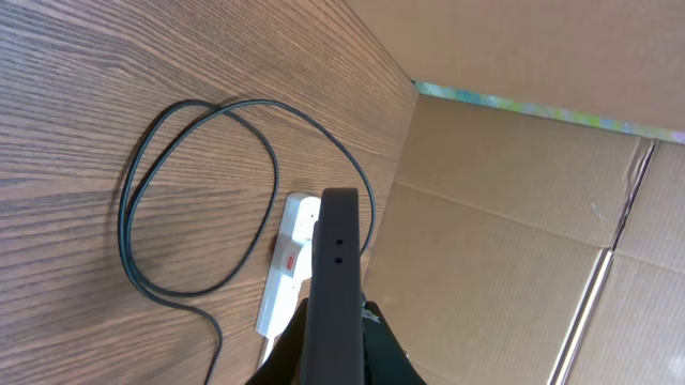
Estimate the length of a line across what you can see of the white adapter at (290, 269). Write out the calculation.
Real size ≈ 21.0 cm
Opposite edges: (274, 336), (309, 194)
Size in the image = √((309 − 274)² + (336 − 194)²) = 146 px
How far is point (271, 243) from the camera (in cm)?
46.1
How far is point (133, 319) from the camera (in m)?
0.309
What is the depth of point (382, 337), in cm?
7.0
